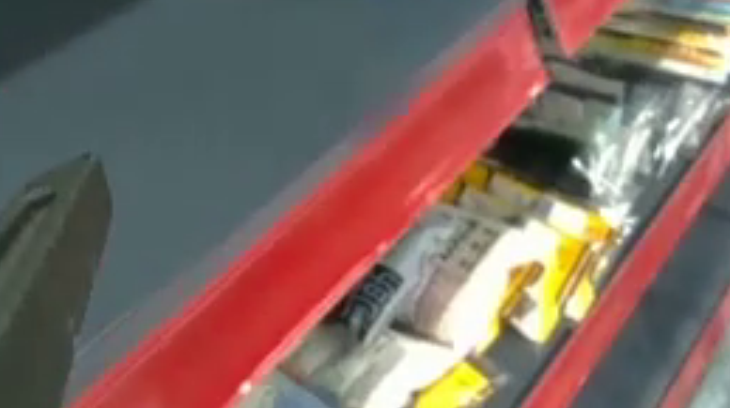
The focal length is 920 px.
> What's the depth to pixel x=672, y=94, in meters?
Approximately 0.979 meters.
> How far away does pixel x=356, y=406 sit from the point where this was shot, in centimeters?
Approximately 71.9 centimeters.
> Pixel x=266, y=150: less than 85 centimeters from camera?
Yes.
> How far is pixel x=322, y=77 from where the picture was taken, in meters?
Approximately 0.380 meters.
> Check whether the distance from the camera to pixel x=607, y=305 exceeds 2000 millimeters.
No.
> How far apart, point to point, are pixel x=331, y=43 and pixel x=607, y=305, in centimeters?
Approximately 52.8 centimeters.
